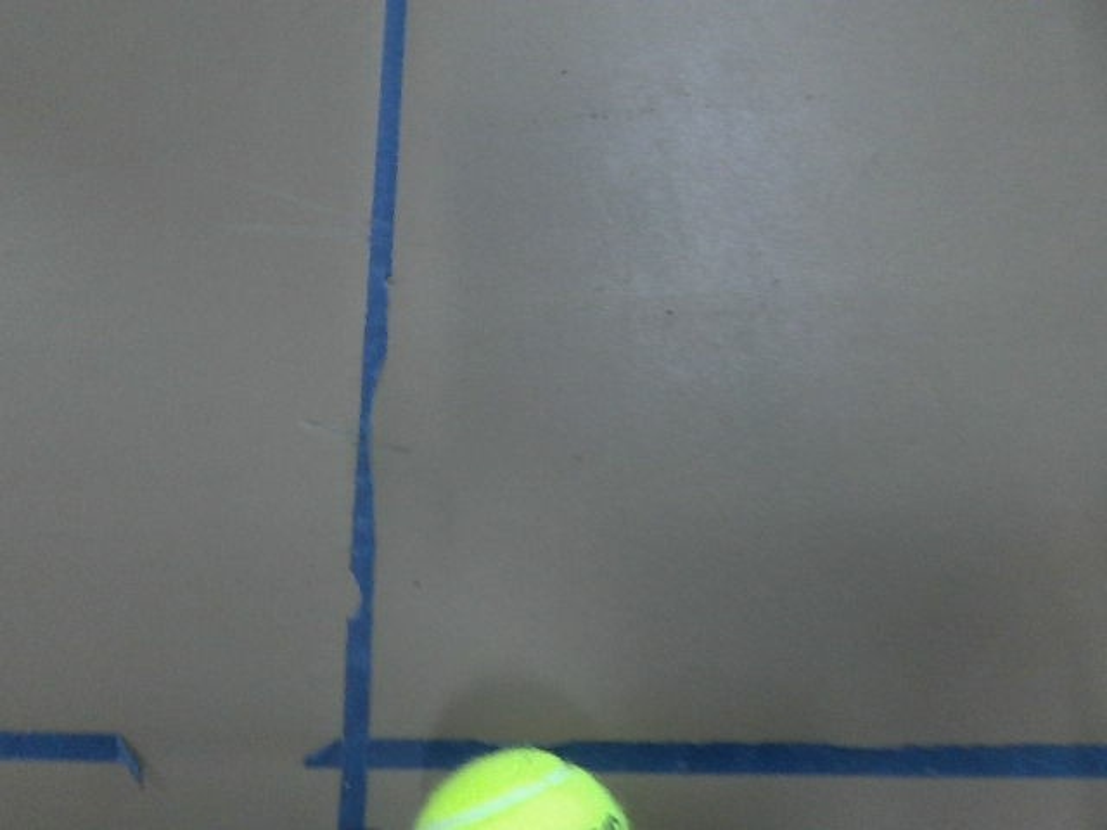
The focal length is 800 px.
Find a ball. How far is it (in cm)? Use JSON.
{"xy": [512, 787], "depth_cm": 23.4}
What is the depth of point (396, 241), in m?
0.334
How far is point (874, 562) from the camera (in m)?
0.278
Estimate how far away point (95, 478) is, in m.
0.328
